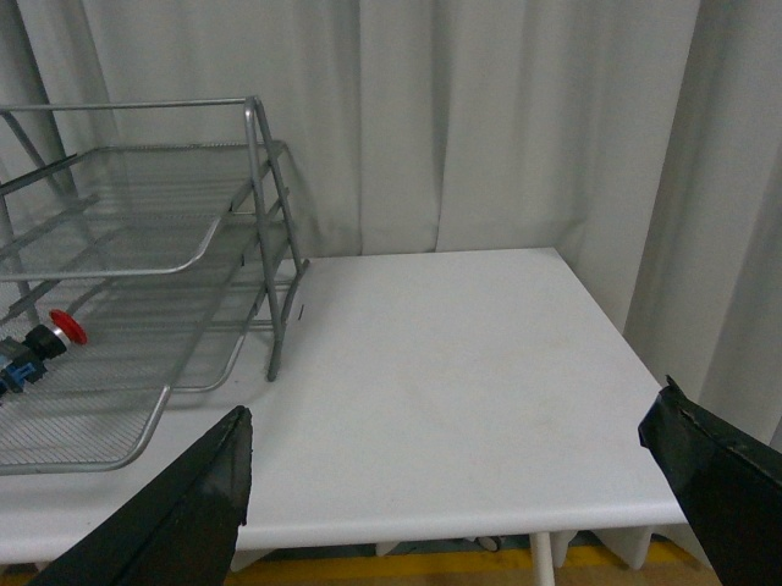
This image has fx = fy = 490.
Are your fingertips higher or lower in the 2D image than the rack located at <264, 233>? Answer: lower
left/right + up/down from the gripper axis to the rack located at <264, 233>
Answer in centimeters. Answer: left 14.0 centimeters; down 12.4 centimeters
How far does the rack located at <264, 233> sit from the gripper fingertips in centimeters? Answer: approximately 43.5 centimeters
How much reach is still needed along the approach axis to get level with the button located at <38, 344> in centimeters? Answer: approximately 24.2 centimeters
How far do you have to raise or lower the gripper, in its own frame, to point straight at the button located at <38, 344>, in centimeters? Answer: down 15.8 centimeters
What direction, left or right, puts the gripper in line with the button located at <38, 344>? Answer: left
